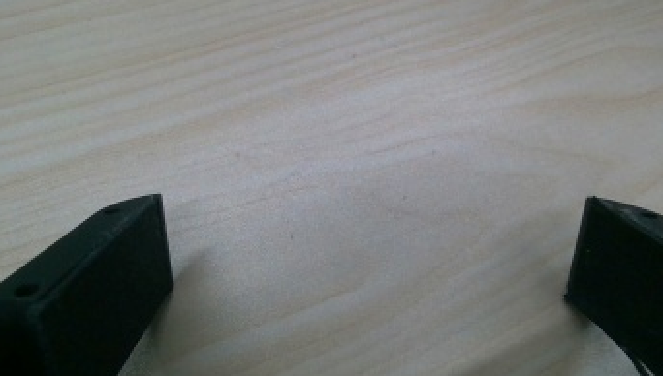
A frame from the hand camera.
<question>How far away does the spot at (336, 136) sit from the point where this was shot?
Options: 117 millimeters | 294 millimeters | 185 millimeters | 465 millimeters</question>
<answer>117 millimeters</answer>
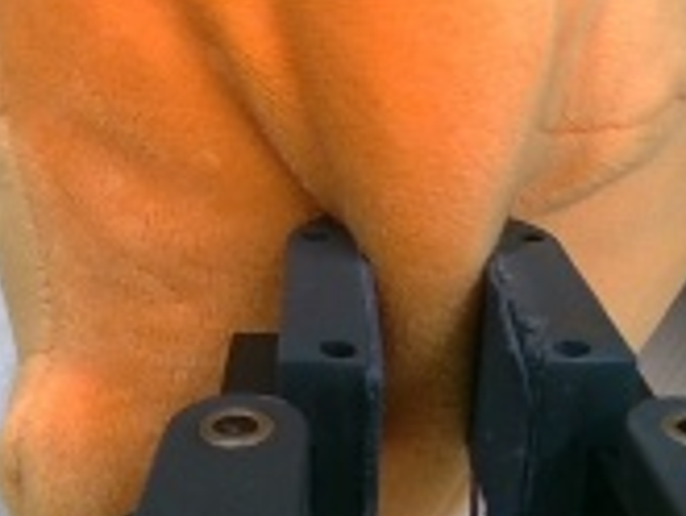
<question>How far away does the spot at (64, 376) sit from the point where this was shot?
Options: 205 millimeters | 412 millimeters | 103 millimeters | 825 millimeters</question>
<answer>103 millimeters</answer>
